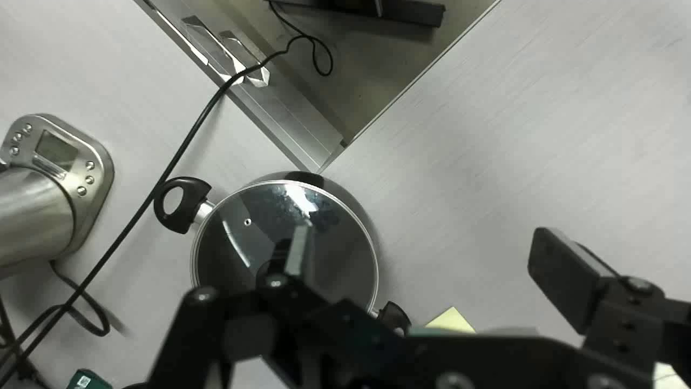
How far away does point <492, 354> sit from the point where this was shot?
9.1 centimeters.
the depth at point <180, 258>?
65.3 centimeters.
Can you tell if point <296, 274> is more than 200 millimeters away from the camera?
No.
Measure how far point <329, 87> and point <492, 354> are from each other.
139.5 centimeters.
